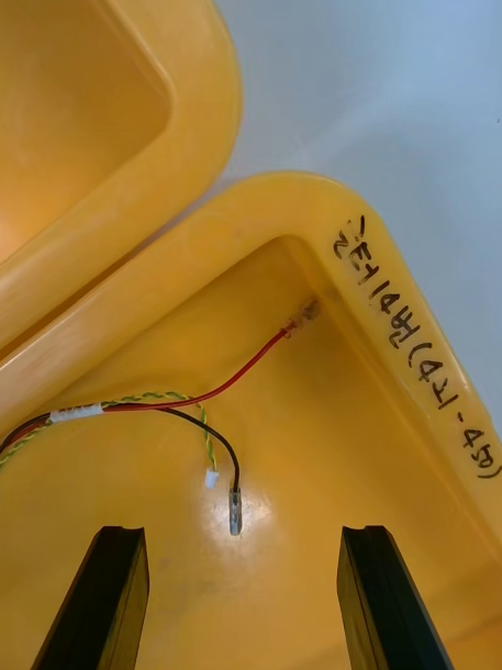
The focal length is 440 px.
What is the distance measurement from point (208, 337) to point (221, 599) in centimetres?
15.1

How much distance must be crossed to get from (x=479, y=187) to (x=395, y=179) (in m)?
0.034

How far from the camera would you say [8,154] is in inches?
5.72

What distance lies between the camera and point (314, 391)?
0.625 feet

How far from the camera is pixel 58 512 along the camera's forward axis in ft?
0.668

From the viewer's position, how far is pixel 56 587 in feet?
0.724

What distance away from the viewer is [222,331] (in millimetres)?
177

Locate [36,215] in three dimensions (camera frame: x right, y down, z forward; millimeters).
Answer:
(-77, -43, 153)

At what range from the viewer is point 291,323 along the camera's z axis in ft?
0.584

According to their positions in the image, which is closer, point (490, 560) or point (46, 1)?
point (46, 1)

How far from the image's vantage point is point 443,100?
15.4 cm

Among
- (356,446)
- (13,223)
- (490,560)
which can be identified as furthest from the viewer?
(490,560)

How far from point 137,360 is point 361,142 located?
0.396 ft

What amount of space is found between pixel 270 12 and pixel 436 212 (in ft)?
0.303

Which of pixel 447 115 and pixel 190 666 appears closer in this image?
pixel 447 115

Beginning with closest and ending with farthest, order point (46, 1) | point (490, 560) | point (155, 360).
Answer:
1. point (46, 1)
2. point (155, 360)
3. point (490, 560)

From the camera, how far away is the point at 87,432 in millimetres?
189

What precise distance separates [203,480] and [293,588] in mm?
87

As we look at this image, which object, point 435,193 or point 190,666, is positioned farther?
point 190,666

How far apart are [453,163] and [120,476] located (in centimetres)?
19.1

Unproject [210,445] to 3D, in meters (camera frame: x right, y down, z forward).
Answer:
(-0.018, 0.050, 0.196)

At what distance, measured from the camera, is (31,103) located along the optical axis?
0.140m

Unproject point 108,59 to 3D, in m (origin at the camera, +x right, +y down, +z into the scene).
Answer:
(-0.046, -0.090, 0.138)
